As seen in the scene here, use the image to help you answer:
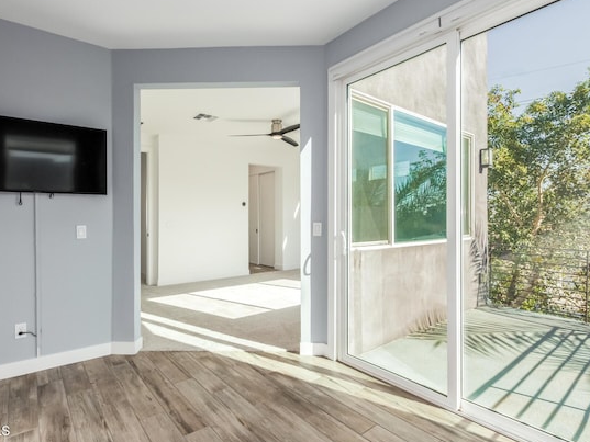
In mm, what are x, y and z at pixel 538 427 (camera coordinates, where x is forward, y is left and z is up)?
(1856, -1259, -1068)

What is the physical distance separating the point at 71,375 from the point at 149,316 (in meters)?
1.51

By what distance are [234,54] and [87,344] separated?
107 inches

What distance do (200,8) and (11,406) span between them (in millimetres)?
2855

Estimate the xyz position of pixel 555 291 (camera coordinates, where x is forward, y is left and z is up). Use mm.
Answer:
(1811, -1314, -355)

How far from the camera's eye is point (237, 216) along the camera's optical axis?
22.2 ft

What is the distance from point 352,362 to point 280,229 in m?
5.01

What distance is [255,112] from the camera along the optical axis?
4622 mm

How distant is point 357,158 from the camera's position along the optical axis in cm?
285

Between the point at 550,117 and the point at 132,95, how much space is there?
2966 mm

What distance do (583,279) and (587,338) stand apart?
28 cm

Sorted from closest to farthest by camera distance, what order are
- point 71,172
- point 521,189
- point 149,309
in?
point 521,189 < point 71,172 < point 149,309

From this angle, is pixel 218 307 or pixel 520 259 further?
pixel 218 307

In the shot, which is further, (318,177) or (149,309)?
(149,309)

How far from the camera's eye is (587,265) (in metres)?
1.70

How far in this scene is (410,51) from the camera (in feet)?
7.78

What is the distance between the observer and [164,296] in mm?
5045

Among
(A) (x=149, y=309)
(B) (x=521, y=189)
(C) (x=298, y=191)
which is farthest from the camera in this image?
(C) (x=298, y=191)

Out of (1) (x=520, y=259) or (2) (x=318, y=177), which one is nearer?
(1) (x=520, y=259)

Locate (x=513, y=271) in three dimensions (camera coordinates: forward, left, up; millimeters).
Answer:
(1955, -1196, -276)

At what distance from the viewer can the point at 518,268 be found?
76.3 inches

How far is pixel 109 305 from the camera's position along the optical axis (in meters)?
2.91

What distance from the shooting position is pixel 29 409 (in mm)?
2072
